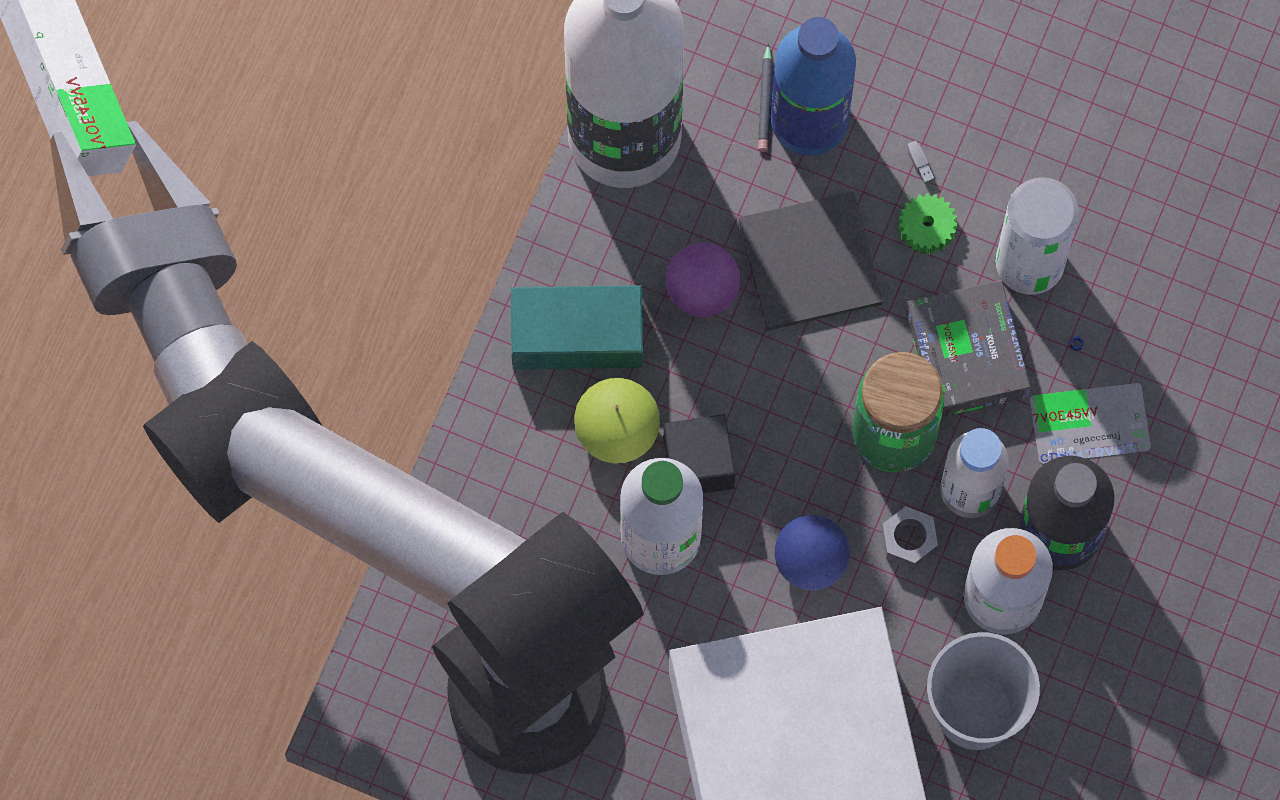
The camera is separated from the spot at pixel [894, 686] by 12.1 feet.
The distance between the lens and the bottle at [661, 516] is 12.0 feet.
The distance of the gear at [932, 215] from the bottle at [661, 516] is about 1.2 feet.
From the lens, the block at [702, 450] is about 12.4 feet away.
